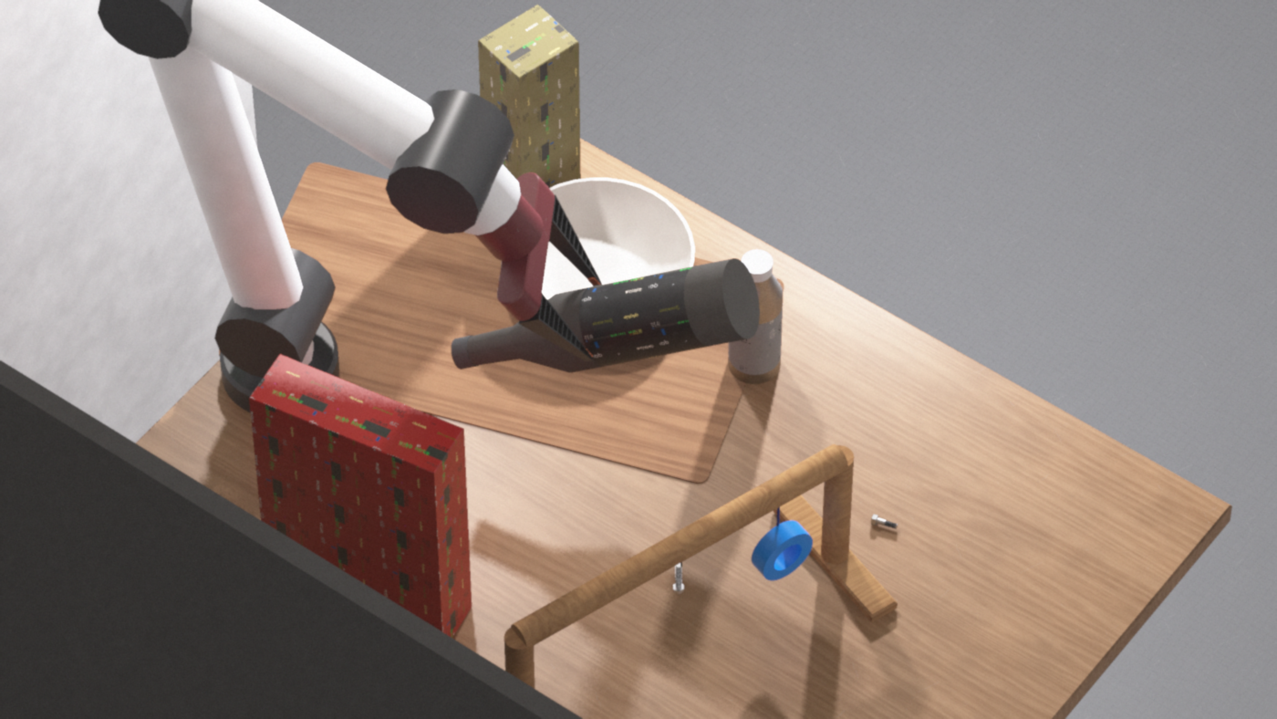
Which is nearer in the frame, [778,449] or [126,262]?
[778,449]

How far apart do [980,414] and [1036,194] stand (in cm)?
128.4

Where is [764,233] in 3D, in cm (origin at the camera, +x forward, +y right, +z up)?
(626.2, 15.3, 15.3)

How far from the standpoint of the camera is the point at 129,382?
5.731 meters

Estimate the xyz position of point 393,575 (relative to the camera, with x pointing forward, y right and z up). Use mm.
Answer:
(4816, -228, -201)

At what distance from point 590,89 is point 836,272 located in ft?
1.367

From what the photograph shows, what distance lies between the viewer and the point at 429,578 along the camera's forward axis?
4.792 meters

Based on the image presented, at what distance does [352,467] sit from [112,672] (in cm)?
29.4

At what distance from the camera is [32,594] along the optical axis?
4752 mm

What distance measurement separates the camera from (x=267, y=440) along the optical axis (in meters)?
4.747

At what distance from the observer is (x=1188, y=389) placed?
20.057 feet

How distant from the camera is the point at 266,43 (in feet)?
15.202

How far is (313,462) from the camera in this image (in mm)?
4738

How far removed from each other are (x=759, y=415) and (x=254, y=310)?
50.5cm

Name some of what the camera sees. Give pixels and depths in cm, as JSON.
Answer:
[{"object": "bottle", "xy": [632, 319], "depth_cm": 479.6}, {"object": "bolt", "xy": [679, 585], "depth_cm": 479.5}]

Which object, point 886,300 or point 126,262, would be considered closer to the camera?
point 126,262

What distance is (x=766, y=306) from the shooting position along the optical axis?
4.983 m

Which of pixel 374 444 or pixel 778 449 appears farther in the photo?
pixel 778 449
